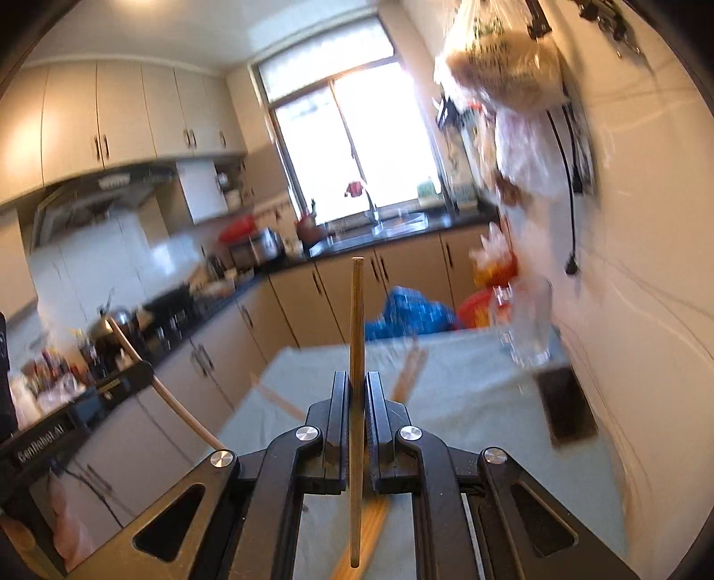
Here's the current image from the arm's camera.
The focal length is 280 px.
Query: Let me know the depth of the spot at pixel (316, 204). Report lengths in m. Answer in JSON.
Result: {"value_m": 1.83}
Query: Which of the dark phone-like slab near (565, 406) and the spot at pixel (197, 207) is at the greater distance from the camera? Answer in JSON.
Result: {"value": "spot at pixel (197, 207)"}
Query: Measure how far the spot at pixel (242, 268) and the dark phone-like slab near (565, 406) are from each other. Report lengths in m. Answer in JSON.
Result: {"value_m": 1.81}
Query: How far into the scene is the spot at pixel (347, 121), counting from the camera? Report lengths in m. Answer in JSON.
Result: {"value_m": 1.71}
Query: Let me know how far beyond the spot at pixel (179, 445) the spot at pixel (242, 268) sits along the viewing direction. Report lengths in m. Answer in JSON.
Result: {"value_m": 0.82}
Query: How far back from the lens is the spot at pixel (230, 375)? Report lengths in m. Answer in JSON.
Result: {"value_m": 1.29}
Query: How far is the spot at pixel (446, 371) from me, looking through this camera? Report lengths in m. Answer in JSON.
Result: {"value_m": 0.50}
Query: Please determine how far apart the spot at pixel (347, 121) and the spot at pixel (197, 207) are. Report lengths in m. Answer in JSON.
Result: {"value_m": 1.24}
